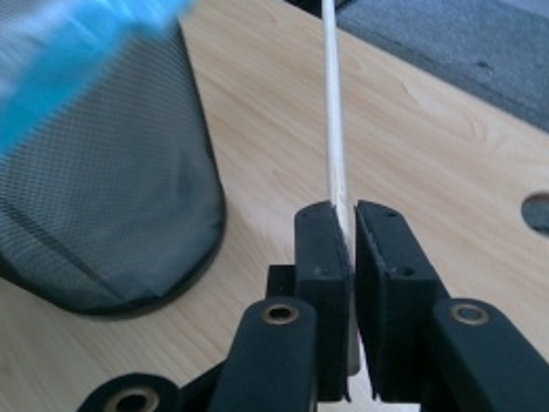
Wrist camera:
Of the point at x=455, y=202 and the point at x=343, y=5, the shallower in depth is the point at x=455, y=202.
Of the point at x=30, y=381 and the point at x=263, y=335, the shallower in depth is the point at x=263, y=335.
Of the point at x=236, y=263 and the point at x=213, y=108, the shallower in depth is the point at x=236, y=263.
